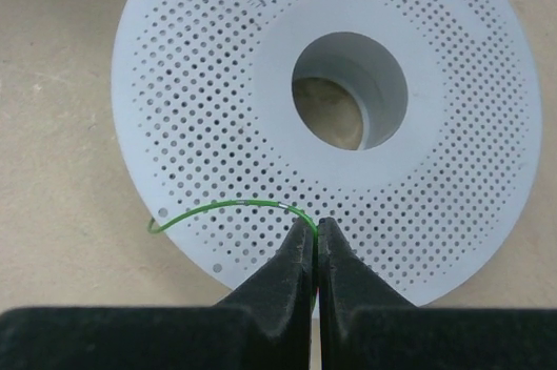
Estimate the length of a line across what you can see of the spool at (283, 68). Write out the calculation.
Physical size ≈ 19.6 cm
Opposite edges: (123, 17), (539, 150)
Apparent size = √((539 − 123)² + (150 − 17)²) = 437 px
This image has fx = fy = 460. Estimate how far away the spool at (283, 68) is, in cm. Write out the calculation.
Depth = focal length × physical size ÷ apparent size = 460 × 19.6 ÷ 437 = 20.6 cm
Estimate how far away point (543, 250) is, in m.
0.295
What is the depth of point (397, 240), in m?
0.199
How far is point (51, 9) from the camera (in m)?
0.239
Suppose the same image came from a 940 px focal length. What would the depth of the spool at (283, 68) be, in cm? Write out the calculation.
Depth = focal length × physical size ÷ apparent size = 940 × 19.6 ÷ 437 = 42.2 cm
